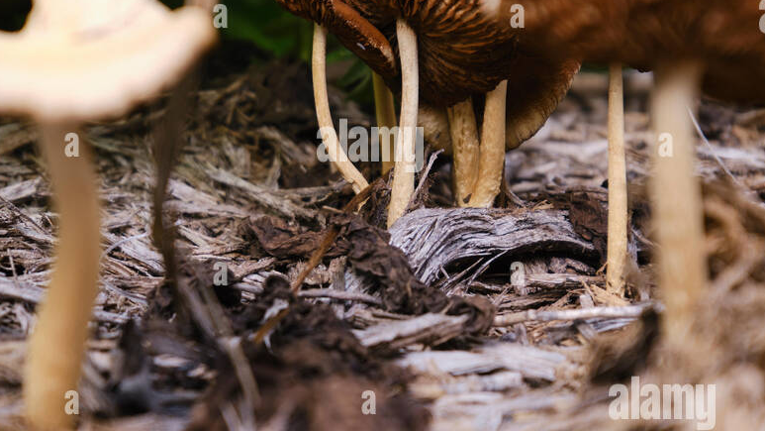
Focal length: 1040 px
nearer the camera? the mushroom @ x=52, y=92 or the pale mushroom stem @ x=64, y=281 The closer one is the mushroom.
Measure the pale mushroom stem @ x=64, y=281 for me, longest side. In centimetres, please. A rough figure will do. It's about 5 cm long.
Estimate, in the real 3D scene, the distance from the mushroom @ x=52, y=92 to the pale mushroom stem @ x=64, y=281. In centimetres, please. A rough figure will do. That's roughly 4 cm.
